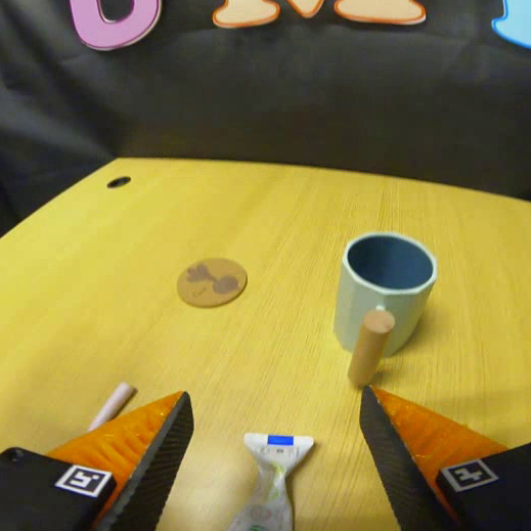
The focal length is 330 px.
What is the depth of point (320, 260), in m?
0.405
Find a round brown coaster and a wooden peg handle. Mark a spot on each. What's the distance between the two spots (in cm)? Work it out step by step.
Round brown coaster: at (211, 282), depth ≈ 37.4 cm
Wooden peg handle: at (380, 320), depth ≈ 19.8 cm
Offset across the image ≈ 14.3 cm
Depth offset = 37.4 - 19.8 = 17.6 cm
Total distance = √(offset across the image² + depth offset²) = √(14.3² + 17.6²) = 22.7 cm
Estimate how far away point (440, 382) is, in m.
0.258
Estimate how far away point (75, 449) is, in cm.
7.7
